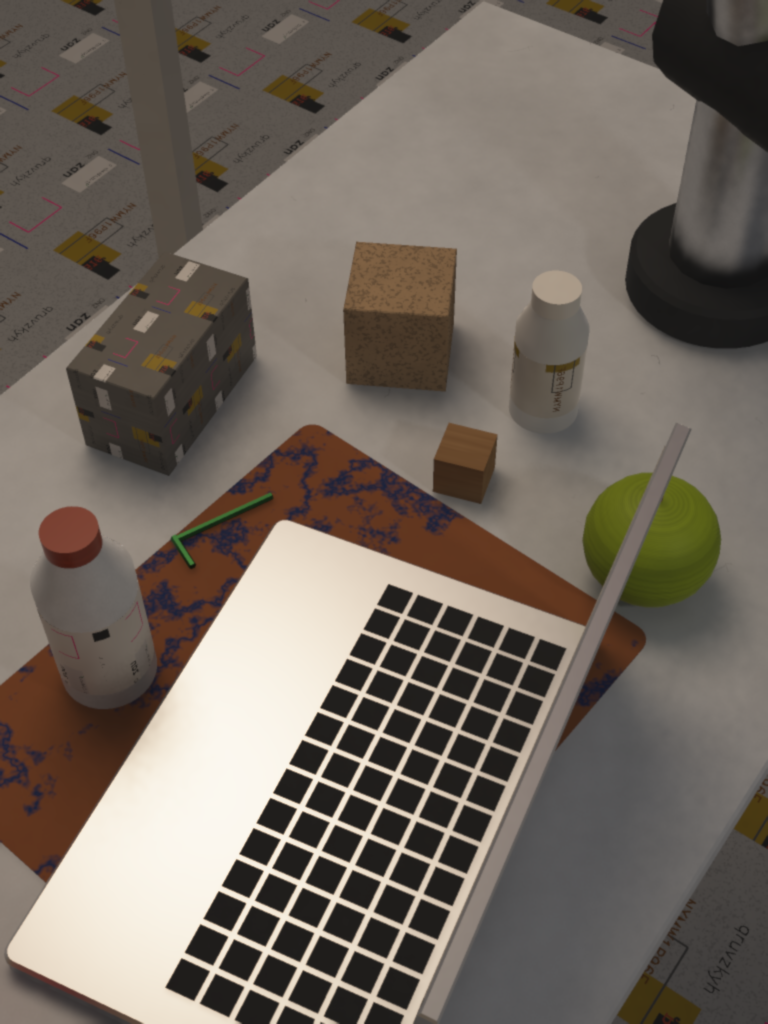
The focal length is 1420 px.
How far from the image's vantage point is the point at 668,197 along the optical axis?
1074mm

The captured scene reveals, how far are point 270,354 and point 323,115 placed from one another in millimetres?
1846

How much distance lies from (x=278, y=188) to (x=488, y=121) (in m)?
0.18

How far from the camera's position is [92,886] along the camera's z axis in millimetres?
719

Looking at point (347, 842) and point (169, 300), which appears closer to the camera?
point (347, 842)

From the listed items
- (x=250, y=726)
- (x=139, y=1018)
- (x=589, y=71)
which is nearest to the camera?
(x=139, y=1018)

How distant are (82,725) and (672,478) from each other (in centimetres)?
36.2

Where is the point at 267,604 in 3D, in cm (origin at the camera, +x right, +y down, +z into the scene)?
(-6.8, 5.4, 82.7)

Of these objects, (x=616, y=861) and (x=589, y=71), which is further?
(x=589, y=71)

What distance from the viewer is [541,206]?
106.9 centimetres

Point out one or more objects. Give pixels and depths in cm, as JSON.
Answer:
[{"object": "laptop", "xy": [320, 794], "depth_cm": 74.9}, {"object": "bottle", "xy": [549, 355], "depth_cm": 87.0}]

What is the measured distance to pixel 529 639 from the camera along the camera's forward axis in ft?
2.65

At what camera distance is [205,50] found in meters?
2.84

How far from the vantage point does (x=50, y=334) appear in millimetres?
2335

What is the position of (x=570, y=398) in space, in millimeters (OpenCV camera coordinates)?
(119, -73, 906)

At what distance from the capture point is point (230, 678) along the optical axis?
0.80 meters

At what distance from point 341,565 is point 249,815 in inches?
6.65

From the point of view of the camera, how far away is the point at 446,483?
885 millimetres
